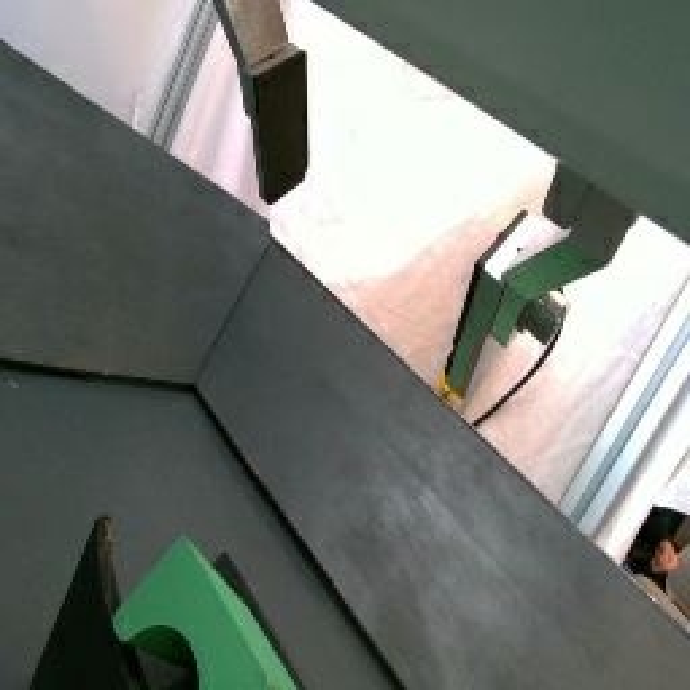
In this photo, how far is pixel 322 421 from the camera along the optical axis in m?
0.46

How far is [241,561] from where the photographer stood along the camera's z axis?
0.34 meters

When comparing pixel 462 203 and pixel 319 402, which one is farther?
pixel 462 203

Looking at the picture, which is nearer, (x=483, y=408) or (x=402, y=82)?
(x=483, y=408)

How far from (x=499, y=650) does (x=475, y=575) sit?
4.8 centimetres

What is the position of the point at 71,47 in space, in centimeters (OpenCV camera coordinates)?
(-49.3, -41.8, 77.5)

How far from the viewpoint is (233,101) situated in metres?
0.86

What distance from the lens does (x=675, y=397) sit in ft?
1.44

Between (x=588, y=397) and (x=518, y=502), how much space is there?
156 millimetres

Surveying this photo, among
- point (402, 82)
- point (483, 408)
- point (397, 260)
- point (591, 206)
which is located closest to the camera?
point (591, 206)

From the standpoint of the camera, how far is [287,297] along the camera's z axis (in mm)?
566

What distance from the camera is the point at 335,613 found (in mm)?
364

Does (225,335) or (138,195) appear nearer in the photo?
(138,195)

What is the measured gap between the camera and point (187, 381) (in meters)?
0.48

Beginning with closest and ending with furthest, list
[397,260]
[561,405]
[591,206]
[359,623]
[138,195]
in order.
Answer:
[591,206] → [359,623] → [138,195] → [561,405] → [397,260]

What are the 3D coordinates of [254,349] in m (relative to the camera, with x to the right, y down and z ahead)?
(-0.101, 0.001, 0.518)

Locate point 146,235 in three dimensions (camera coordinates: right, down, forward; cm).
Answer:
(-20.6, -9.1, 45.4)

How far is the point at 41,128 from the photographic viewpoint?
1.224ft

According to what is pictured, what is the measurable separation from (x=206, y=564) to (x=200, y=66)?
933 mm

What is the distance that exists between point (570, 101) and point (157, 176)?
490 millimetres

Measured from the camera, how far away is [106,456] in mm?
333

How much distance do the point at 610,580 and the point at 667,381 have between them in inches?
7.13

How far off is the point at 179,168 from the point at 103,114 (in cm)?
9.2
